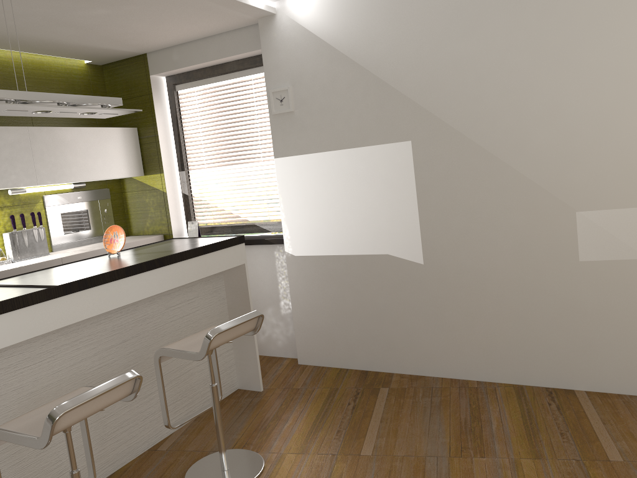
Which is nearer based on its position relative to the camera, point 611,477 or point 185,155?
point 611,477

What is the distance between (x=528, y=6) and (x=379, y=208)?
153cm

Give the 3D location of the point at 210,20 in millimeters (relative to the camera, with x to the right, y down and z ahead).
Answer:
(-779, -1574, 3982)

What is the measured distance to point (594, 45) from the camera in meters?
3.09

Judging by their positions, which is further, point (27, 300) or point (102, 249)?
point (102, 249)

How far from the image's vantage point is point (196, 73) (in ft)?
15.6

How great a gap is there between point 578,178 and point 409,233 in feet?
3.64

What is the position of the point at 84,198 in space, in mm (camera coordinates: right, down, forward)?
(-2041, -351, 4820)

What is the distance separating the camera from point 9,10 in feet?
10.9

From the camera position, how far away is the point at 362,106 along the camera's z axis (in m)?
3.80

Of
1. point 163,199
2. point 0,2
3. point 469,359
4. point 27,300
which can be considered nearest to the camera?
point 27,300

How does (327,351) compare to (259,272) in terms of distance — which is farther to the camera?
(259,272)

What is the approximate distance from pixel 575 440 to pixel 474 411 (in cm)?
60

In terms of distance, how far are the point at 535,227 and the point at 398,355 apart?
132 cm

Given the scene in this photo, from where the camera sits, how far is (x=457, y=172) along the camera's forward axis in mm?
3569

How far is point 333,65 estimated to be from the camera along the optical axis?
385 cm

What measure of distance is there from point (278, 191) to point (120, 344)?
1.68 metres

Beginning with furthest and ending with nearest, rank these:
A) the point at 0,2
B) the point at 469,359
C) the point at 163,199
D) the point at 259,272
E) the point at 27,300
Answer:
the point at 163,199, the point at 259,272, the point at 469,359, the point at 0,2, the point at 27,300

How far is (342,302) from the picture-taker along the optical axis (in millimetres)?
4137

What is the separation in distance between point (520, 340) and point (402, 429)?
3.30 ft

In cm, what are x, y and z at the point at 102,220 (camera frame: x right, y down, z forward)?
(-195, -17, 498)

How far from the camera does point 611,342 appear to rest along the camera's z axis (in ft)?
10.8

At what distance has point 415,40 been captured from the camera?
355cm
